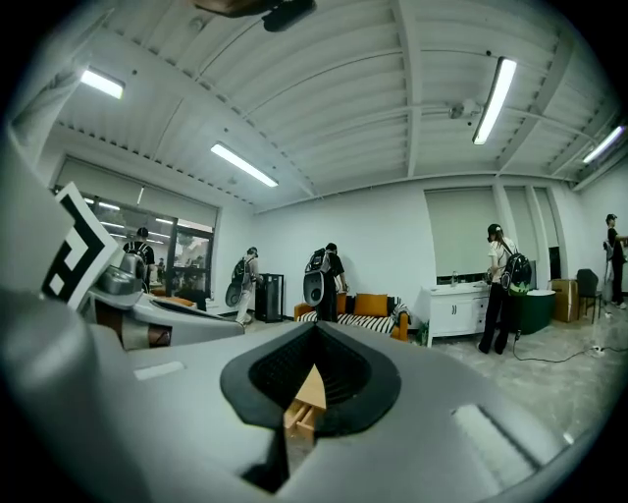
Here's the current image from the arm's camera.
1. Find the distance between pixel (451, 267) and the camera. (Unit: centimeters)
roughly 185.3cm
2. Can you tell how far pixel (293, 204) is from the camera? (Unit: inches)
roughly 131.5in
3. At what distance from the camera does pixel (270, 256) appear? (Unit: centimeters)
roughly 338.9cm
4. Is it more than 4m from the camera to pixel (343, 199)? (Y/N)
N
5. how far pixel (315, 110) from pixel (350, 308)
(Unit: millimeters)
roughly 2786mm
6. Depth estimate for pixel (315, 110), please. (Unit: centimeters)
roughly 128.6cm
